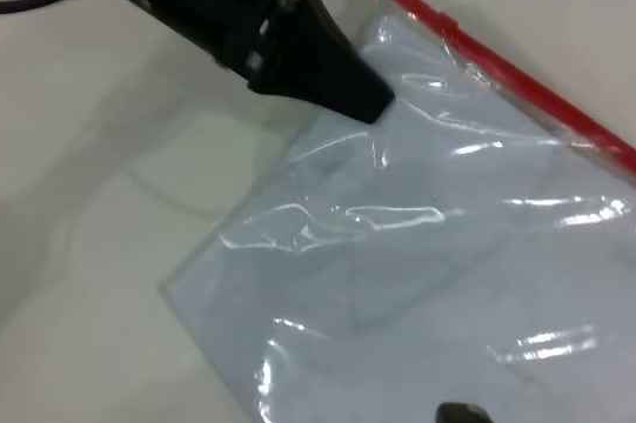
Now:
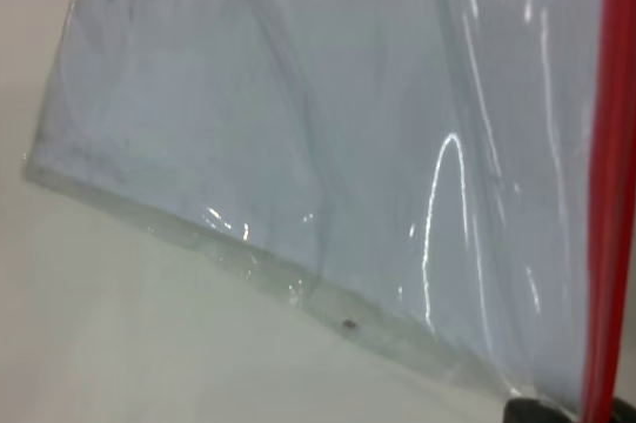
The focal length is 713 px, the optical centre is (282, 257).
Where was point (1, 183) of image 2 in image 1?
out of view
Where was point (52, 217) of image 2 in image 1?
out of view
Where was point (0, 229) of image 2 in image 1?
out of view
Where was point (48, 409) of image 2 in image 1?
out of view
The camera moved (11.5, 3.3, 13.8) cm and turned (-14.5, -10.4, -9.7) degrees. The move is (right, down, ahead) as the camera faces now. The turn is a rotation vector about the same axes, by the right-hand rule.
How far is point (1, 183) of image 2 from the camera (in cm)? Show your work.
Match in image 1: out of view, so can't triangulate
Estimated depth ≈ 27.3 cm
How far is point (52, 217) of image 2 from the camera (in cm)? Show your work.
Match in image 1: out of view, so can't triangulate
Estimated depth ≈ 25.3 cm
